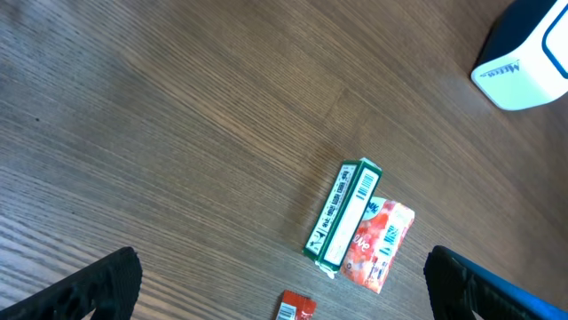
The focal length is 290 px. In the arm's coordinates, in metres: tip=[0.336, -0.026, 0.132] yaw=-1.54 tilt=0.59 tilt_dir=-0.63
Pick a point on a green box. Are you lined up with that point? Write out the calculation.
Green box: pixel (326, 247)
Where the gripper would land: (213, 202)
Gap right in the picture: about 0.086 m
Gap up in the picture: about -0.037 m
Picture right, in the arm's axes = (cos(yaw), sin(yaw)) = (cos(-1.54), sin(-1.54)) = (0.031, -1.000)
Picture up, in the arm's axes = (-sin(yaw), cos(yaw)) = (1.000, 0.031)
Move = gap right * picture right + gap up * picture up = 0.086 * (0.031, -1.000) + (-0.037) * (1.000, 0.031) = (-0.034, -0.087) m
Target = tip + move = (0.336, -0.026) + (-0.034, -0.087) = (0.302, -0.113) m
Distance to move = sqrt((-0.034)^2 + (-0.087)^2) = 0.093 m
Lined up (within 0.02 m)? 0.093 >= 0.02, so no
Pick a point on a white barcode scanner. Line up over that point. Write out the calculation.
White barcode scanner: pixel (519, 75)
Where the gripper would land: (213, 202)
Gap right in the picture: about 0.314 m
Gap up in the picture: about 0.129 m
Picture right, in the arm's axes = (cos(yaw), sin(yaw)) = (cos(-1.54), sin(-1.54)) = (0.031, -1.000)
Picture up, in the arm's axes = (-sin(yaw), cos(yaw)) = (1.000, 0.031)
Move = gap right * picture right + gap up * picture up = 0.314 * (0.031, -1.000) + 0.129 * (1.000, 0.031) = (0.139, -0.310) m
Target = tip + move = (0.336, -0.026) + (0.139, -0.310) = (0.475, -0.336) m
Distance to move = sqrt(0.139^2 + (-0.310)^2) = 0.340 m
Already lined up (within 0.02 m)? 0.340 >= 0.02, so no
